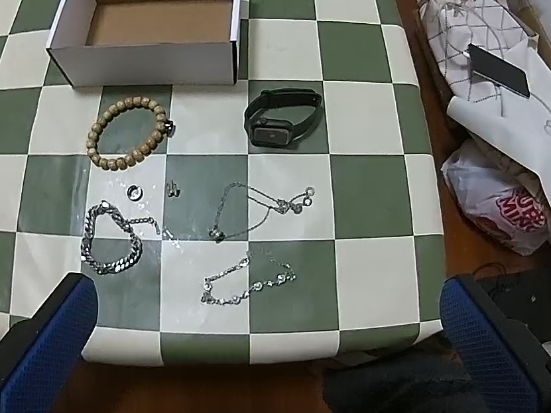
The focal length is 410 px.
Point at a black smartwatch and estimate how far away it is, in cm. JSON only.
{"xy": [266, 132], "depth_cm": 36.2}
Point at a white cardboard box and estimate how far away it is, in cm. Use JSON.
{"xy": [148, 18], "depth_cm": 42.9}
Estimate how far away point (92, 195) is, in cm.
35.8
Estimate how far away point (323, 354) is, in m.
0.326
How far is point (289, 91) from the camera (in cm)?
38.4
